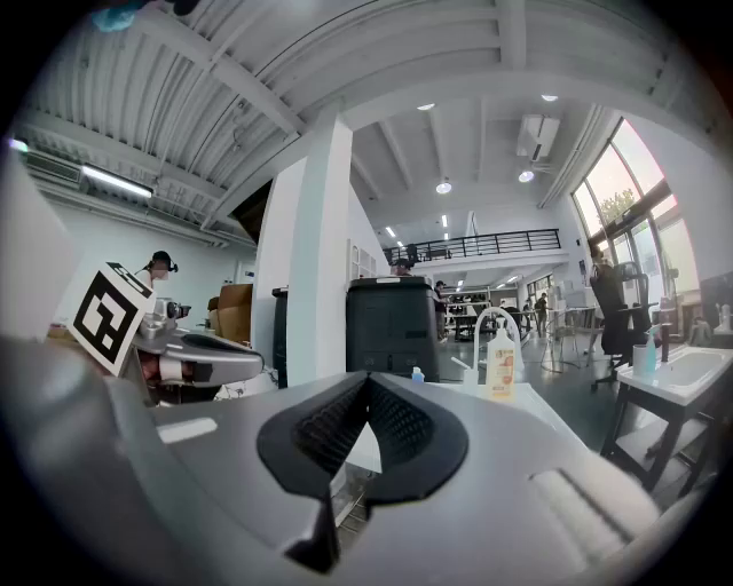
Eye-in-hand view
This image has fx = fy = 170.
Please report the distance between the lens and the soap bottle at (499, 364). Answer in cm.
It's 50 cm away.
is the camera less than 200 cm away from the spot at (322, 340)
Yes.
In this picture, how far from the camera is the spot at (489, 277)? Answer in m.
I'd estimate 5.08 m.
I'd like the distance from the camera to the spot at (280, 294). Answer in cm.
About 128 cm.
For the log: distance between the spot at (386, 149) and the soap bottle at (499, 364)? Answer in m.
Around 5.48 m.
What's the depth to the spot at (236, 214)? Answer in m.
Approximately 2.32 m.
